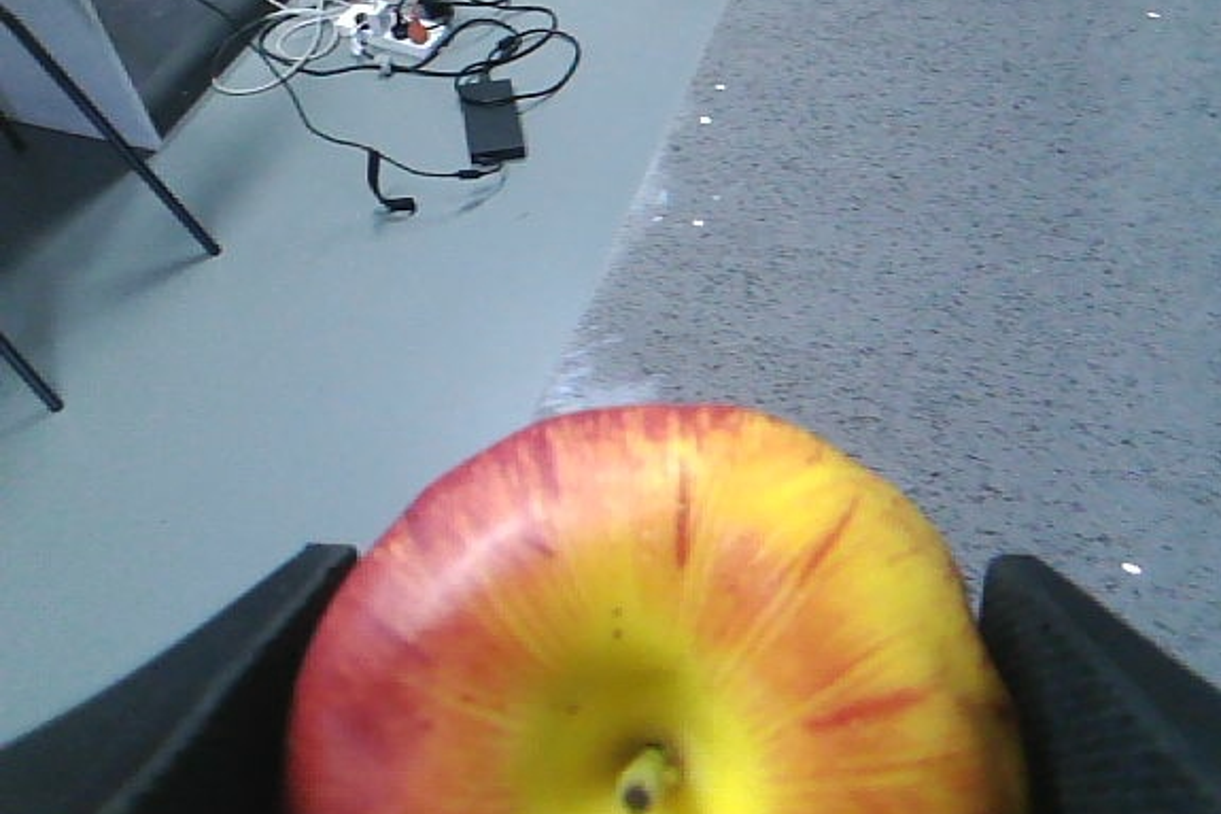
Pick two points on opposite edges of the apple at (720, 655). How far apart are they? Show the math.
Real size ≈ 6.3 cm
Endpoints: (306, 655), (986, 655)
Apparent size = 986 - 306 = 680 px
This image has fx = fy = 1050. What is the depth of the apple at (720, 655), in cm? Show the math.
Depth = focal length × real size / apparent size = 1050 × 6.3 / 680 = 9.7 cm
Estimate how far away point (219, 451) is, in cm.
151.3
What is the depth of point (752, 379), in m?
0.500
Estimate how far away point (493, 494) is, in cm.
10.0
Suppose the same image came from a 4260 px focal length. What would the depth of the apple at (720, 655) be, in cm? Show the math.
Depth = focal length × real size / apparent size = 4260 × 6.3 / 680 = 39.5 cm
